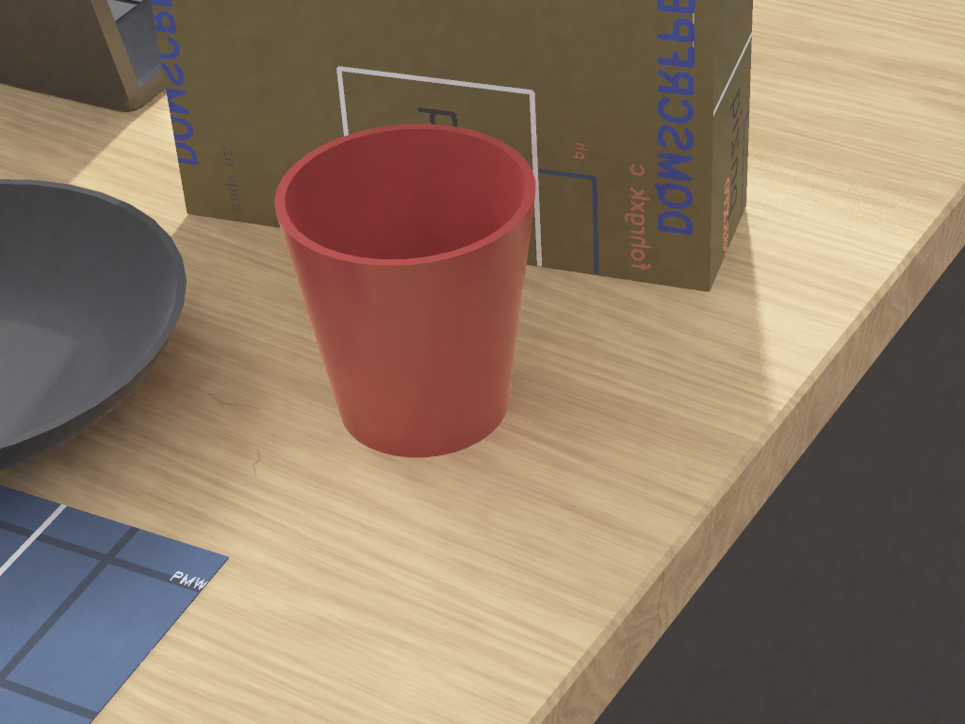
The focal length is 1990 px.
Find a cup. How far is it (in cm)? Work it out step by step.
Location: (418, 316)
Edges: (383, 126), (482, 438)
Size in the image = sqrt((482 - 383)^2 + (438 - 126)^2) = 327 px
Real size: about 10.1 cm
Distance from the camera = focal length * real size / size in the image = 1990 * 10.1 / 327 = 61.5 cm
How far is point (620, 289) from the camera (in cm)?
67.7
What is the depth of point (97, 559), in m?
0.58
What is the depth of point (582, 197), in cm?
66.6
